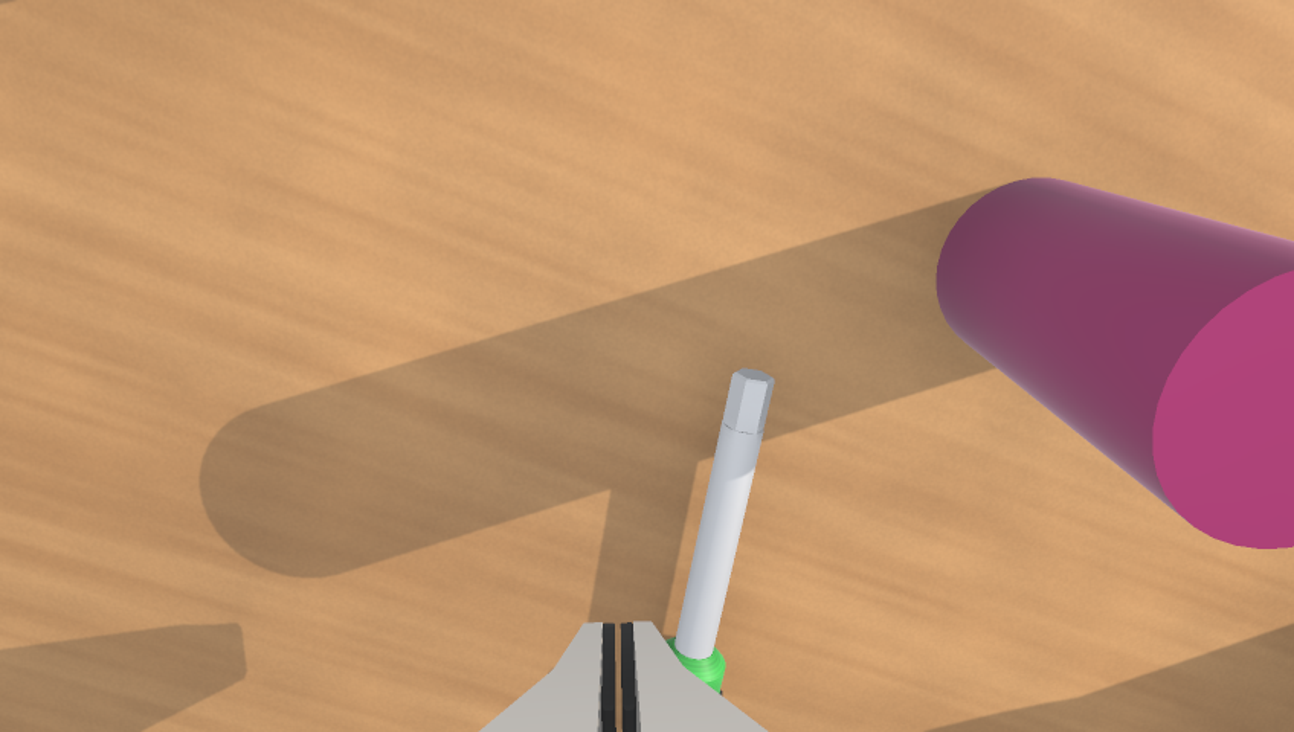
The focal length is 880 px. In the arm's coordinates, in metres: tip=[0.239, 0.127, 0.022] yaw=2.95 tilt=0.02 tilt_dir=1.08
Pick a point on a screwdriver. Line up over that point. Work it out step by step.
Screwdriver: at (722, 525)
Going straight down, the gripper lands at: (617, 524)
Gap right in the picture ≈ 0.019 m
Gap up in the picture ≈ 0.006 m
Picture right, in the arm's axes = (cos(yaw), sin(yaw)) = (cos(2.95), sin(2.95)) = (-0.982, 0.190)
Picture up, in the arm's axes = (-sin(yaw), cos(yaw)) = (-0.190, -0.982)
Move = gap right · picture right + gap up · picture up = 0.019 · (-0.982, 0.190) + 0.006 · (-0.190, -0.982) = (-0.020, -0.002) m
New position = tip + move = (0.239, 0.127) + (-0.020, -0.002) = (0.219, 0.125) m
Length of the move = √((-0.020)² + (-0.002)²) = 0.02010 m
Already lined up (within 0.02 m)? 0.02010 ≥ 0.02, so no
